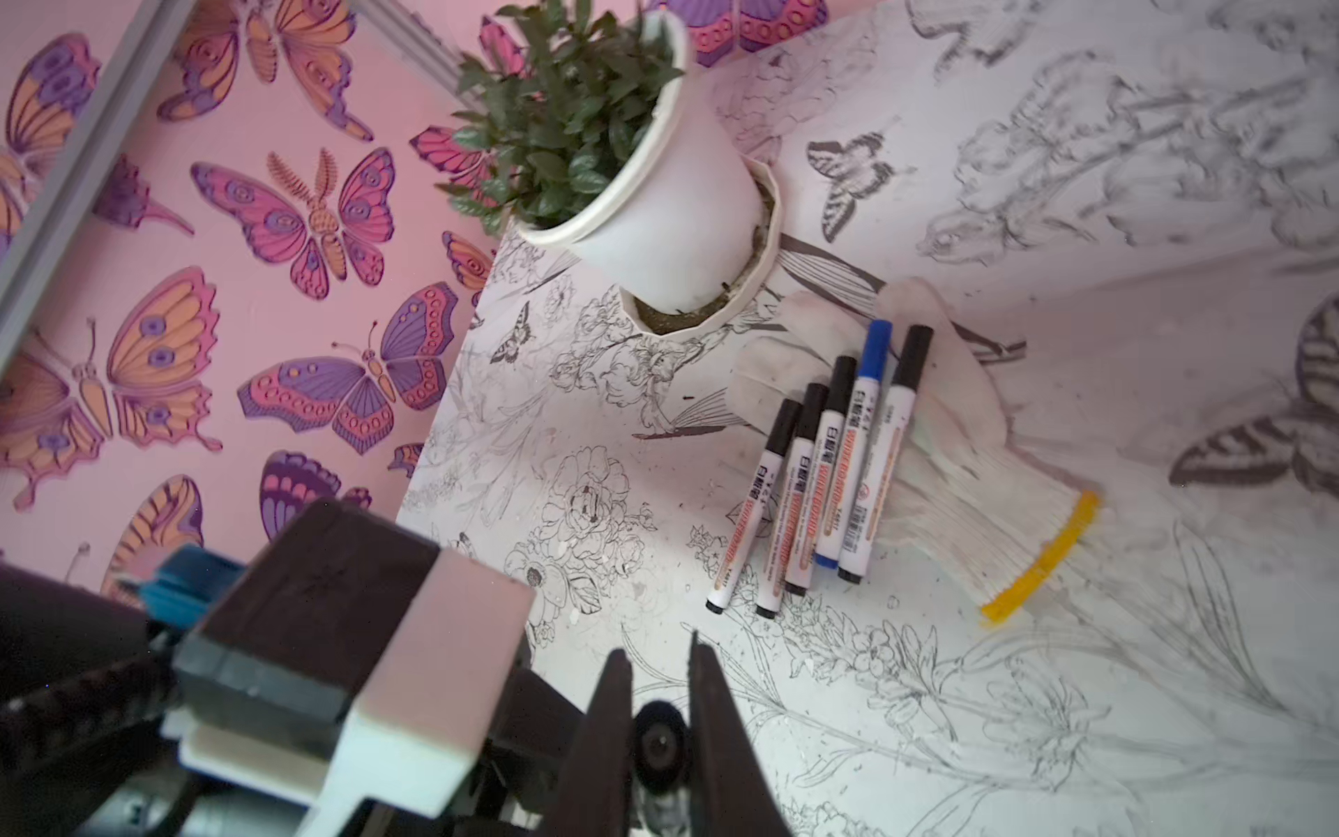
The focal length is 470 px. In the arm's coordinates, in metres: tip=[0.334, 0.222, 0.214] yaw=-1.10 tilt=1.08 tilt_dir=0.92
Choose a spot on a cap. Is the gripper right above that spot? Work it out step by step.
Cap: at (659, 740)
Where the gripper would land: (912, 668)
Gap right in the image ≈ 0.006 m, after correcting for the viewing angle (in raw pixels, the point is left of the landing spot)
Gap up in the image ≈ -0.009 m
Image right, in the arm's axes = (cos(yaw), sin(yaw)) = (cos(-1.10), sin(-1.10)) = (0.454, -0.891)
Image up, in the arm's axes = (-sin(yaw), cos(yaw)) = (0.891, 0.454)
Move = gap right · image right + gap up · image up = 0.006 · (0.454, -0.891) + (-0.009) · (0.891, 0.454) = (-0.005, -0.009) m
Target = tip + move = (0.334, 0.222) + (-0.005, -0.009) = (0.329, 0.213) m
Distance to move = √((-0.005)² + (-0.009)²) = 0.010 m
Lined up (within 0.02 m)? 0.010 < 0.02, so yes
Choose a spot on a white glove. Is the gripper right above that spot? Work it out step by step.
White glove: at (1001, 493)
Where the gripper would land: (912, 668)
Gap right in the image ≈ 0.057 m
Gap up in the image ≈ 0.072 m
Image right, in the arm's axes = (cos(yaw), sin(yaw)) = (cos(-1.10), sin(-1.10)) = (0.454, -0.891)
Image up, in the arm's axes = (-sin(yaw), cos(yaw)) = (0.891, 0.454)
Move = gap right · image right + gap up · image up = 0.057 · (0.454, -0.891) + 0.072 · (0.891, 0.454) = (0.090, -0.018) m
Target = tip + move = (0.334, 0.222) + (0.090, -0.018) = (0.424, 0.204) m
Distance to move = √(0.090² + (-0.018)²) = 0.092 m
Lined up (within 0.02 m)? 0.092 ≥ 0.02, so no
